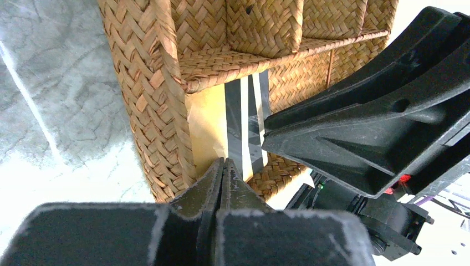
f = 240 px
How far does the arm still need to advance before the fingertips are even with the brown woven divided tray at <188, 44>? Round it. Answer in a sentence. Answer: Along the gripper's pointing direction, the brown woven divided tray at <188, 44> lies ahead of the fingertips by 6 cm.
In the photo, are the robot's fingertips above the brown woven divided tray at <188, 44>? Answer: No.
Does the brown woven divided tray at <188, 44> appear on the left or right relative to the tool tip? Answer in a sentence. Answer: For alignment with the brown woven divided tray at <188, 44>, the direction of travel is left.
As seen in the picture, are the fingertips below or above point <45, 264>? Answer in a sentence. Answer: In the picture, the fingertips are above point <45, 264>.
